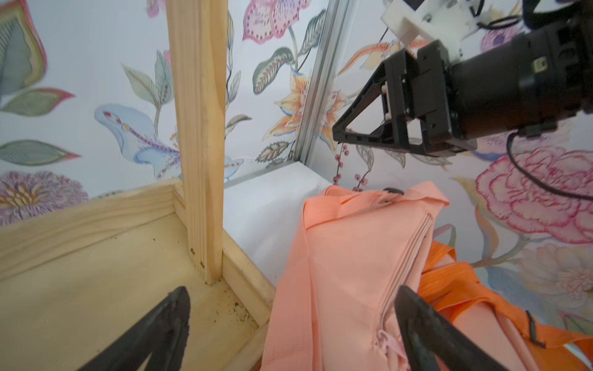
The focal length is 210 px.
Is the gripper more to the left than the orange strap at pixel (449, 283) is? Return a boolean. true
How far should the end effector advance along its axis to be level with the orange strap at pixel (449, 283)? I'd say 0.097m.
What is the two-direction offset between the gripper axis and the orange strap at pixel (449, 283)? You'd move 0.176m right and 0.114m down.
